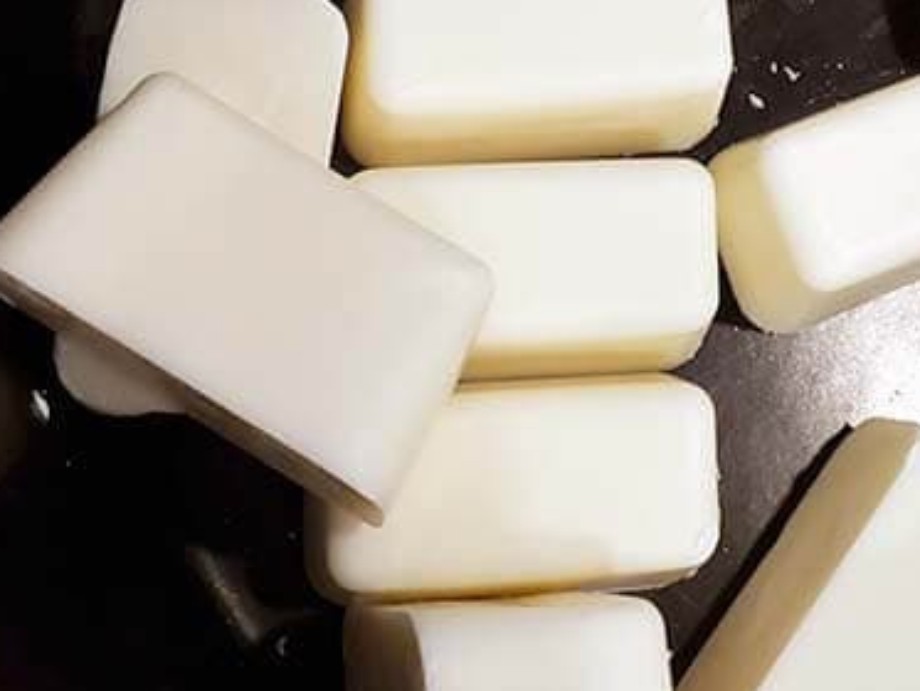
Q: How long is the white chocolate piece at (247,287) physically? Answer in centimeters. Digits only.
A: 5
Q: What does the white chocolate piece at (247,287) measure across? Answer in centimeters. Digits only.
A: 3
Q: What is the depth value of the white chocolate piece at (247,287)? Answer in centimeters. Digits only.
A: 38
